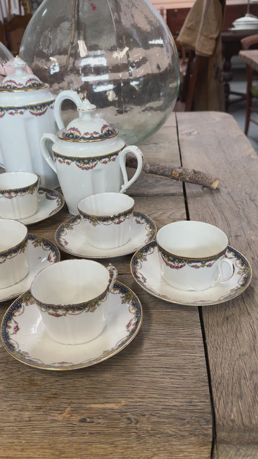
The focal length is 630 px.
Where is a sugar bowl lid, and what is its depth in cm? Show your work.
Pixel: (87, 126)
Opposite edges: (59, 131), (116, 129)
Size in pixels = √((116 − 59)² + (131 − 129)²) = 57 px
Actual size ≈ 7.9 cm
Depth = focal length × actual size ÷ size in pixels = 630 × 7.9 ÷ 57 = 87.3 cm
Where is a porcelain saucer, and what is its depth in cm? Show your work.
Pixel: (191, 298)
Opposite edges: (131, 273), (247, 285)
Size in pixels = √((247 − 131)² + (285 − 273)²) = 117 px
Actual size ≈ 13.6 cm
Depth = focal length × actual size ÷ size in pixels = 630 × 13.6 ÷ 117 = 73.2 cm
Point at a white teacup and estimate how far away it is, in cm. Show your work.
Pixel: (73, 299)
Opposite edges: (62, 343), (83, 259)
Size in pixels = √((83 − 62)² + (343 − 259)²) = 87 px
Actual size ≈ 9.3 cm
Depth = focal length × actual size ÷ size in pixels = 630 × 9.3 ÷ 87 = 67.3 cm
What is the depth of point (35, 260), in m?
0.80
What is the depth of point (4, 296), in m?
0.73
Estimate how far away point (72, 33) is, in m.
1.01
